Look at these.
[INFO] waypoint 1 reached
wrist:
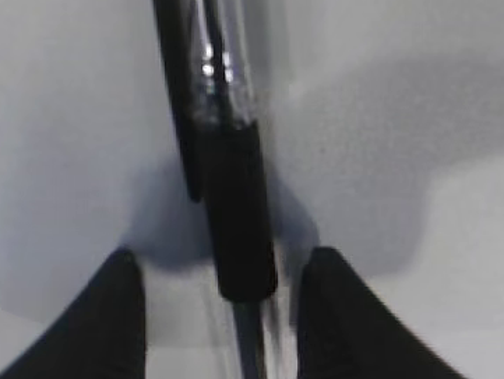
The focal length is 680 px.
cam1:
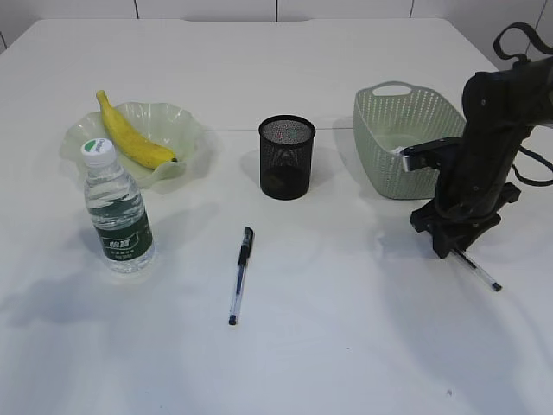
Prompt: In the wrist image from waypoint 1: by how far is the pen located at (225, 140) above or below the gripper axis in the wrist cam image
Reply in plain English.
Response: Moving 28 millimetres up aligns it.

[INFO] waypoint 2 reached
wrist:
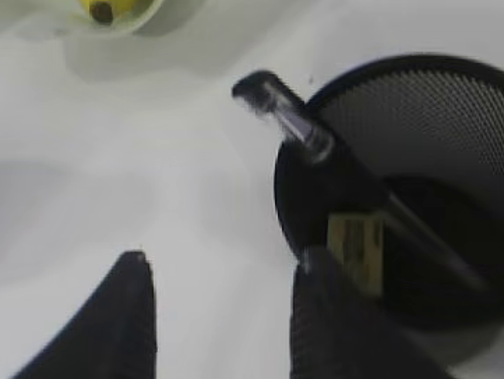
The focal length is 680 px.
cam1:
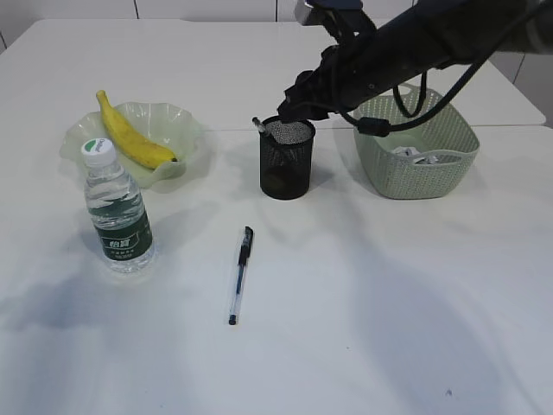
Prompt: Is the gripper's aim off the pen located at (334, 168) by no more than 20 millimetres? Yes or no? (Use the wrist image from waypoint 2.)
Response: No

